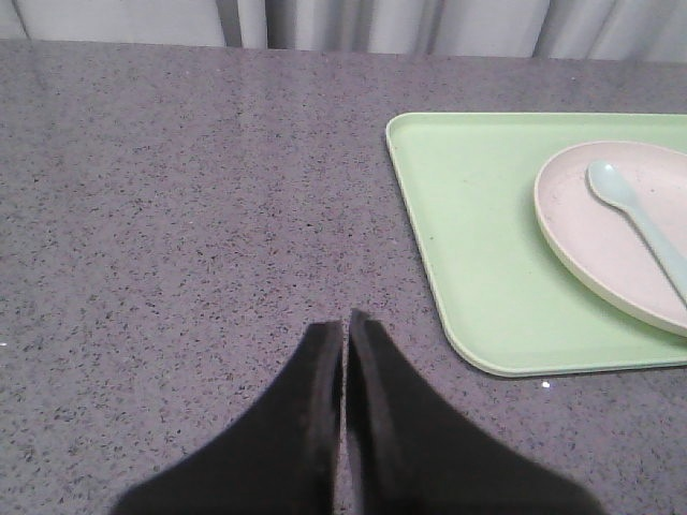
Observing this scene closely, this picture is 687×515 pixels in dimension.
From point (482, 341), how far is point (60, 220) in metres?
0.29

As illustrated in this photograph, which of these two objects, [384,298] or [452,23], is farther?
[452,23]

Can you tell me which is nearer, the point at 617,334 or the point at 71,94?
the point at 617,334

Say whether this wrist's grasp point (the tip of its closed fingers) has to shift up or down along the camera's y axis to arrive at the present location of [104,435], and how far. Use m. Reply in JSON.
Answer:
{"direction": "down", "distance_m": 0.067}

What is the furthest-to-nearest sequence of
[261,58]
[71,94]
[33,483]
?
1. [261,58]
2. [71,94]
3. [33,483]

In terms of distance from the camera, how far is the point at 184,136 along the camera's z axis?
445 mm

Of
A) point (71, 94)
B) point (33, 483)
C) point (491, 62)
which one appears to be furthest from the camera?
point (491, 62)

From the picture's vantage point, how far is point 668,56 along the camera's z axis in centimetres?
62.5

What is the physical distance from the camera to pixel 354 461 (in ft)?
0.35

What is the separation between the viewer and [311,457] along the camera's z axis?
6.2 cm

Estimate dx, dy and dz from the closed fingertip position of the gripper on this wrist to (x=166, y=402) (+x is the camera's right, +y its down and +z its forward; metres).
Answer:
(-0.093, 0.055, 0.165)

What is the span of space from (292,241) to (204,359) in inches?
4.16

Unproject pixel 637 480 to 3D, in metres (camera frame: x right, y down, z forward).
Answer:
(0.151, 0.127, 0.276)

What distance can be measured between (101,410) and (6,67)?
14.74 inches

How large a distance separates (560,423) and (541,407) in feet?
0.04

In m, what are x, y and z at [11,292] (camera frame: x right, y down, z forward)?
(-0.200, 0.034, 0.321)

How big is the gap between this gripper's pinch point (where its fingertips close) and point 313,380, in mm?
34

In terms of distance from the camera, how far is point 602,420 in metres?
0.30

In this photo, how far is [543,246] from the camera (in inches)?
15.37

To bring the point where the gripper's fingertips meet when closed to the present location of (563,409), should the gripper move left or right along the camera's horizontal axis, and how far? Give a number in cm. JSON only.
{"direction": "right", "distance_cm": 12.4}

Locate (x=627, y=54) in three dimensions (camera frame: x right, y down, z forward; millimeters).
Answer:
(327, -210, 618)

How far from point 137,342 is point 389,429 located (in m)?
0.27

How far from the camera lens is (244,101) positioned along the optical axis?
19.32 inches

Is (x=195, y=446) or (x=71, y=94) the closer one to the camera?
(x=195, y=446)

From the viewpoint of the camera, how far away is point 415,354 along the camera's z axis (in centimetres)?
31.7

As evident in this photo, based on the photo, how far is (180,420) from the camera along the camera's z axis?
276 mm

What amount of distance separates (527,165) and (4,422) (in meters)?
0.41
